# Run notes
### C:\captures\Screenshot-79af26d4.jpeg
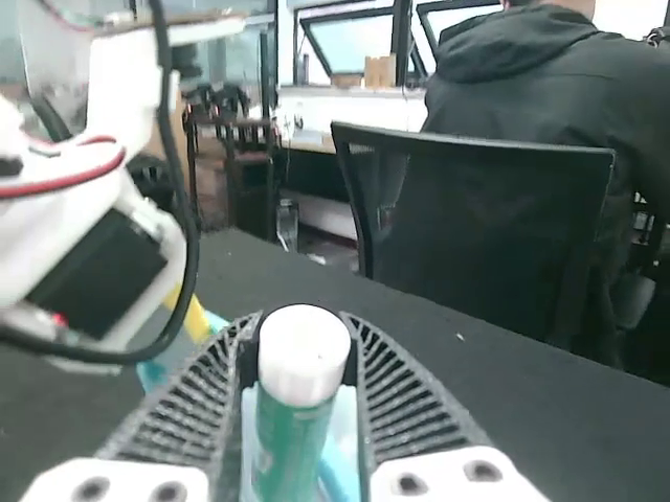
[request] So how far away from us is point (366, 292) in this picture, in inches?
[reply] 19.4 inches
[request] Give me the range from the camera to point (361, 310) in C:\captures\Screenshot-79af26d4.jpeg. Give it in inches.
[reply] 18.2 inches
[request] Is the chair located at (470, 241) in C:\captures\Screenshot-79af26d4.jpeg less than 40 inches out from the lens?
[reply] yes
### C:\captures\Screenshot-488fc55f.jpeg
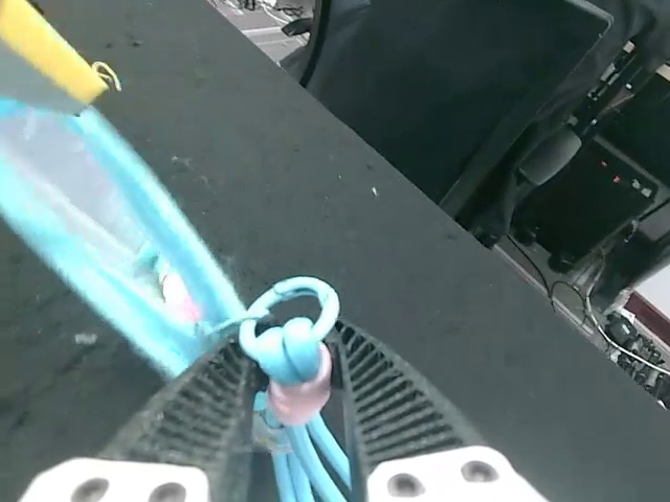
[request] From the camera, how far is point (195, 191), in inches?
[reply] 15.1 inches
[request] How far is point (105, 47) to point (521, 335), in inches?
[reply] 18.1 inches
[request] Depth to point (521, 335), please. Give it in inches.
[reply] 15.9 inches
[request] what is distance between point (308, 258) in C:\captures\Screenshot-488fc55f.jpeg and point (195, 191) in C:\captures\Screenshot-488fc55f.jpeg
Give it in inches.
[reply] 4.2 inches
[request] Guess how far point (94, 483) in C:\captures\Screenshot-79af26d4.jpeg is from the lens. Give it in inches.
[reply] 2.9 inches
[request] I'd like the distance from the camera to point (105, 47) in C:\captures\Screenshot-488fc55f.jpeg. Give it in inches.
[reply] 17.7 inches
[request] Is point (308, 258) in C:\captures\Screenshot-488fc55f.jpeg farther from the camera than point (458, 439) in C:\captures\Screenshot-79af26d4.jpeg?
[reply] yes
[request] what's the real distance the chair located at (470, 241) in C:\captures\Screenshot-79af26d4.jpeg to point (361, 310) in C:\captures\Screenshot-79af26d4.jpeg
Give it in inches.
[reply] 11.2 inches
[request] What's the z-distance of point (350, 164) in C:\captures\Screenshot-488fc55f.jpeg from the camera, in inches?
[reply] 18.2 inches
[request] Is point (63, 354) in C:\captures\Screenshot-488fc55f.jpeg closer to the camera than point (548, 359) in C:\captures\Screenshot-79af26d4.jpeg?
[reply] yes
